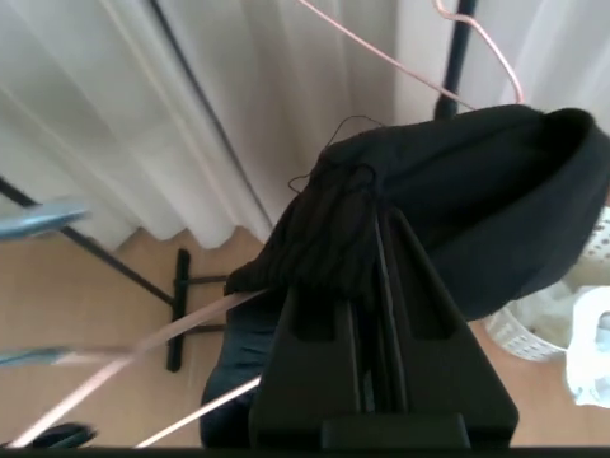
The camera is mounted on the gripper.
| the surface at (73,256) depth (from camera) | 61.1 in |
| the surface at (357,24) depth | 29.3 in |
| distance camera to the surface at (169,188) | 44.0 in |
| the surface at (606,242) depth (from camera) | 40.9 in |
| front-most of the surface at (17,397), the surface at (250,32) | the surface at (250,32) |
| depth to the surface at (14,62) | 30.8 in |
